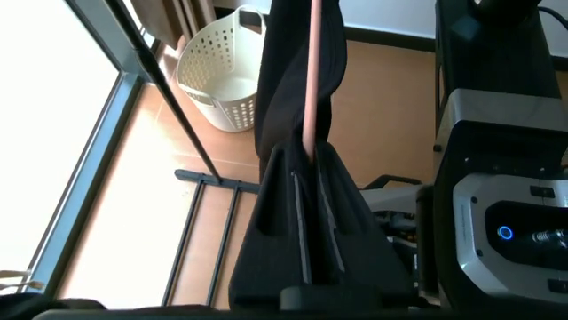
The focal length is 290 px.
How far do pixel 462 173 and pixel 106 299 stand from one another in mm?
1249

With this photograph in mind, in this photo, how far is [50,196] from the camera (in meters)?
1.19

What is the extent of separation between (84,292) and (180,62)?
0.95 meters

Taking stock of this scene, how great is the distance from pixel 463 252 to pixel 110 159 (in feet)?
4.45

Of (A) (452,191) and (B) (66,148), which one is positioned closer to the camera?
(A) (452,191)

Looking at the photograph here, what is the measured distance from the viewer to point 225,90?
54.28 inches

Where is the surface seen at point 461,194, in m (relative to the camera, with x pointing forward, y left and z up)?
(0.358, -0.225, -0.042)

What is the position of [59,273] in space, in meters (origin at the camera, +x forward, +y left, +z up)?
(1.106, 0.860, -0.435)

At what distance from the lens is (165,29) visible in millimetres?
1329

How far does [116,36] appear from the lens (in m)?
1.16

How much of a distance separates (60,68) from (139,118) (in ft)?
1.13

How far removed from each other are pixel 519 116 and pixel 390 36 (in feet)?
4.14

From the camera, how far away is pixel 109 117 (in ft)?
4.27

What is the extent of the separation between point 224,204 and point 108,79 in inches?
32.18

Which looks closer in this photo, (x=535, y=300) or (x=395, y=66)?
(x=535, y=300)

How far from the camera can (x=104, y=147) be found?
49.11 inches

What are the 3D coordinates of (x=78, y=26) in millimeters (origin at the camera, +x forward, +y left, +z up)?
(1133, 804, 533)

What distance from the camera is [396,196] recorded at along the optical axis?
0.98 m

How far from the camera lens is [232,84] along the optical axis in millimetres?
1390

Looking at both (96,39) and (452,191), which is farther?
(96,39)

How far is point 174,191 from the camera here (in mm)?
1227
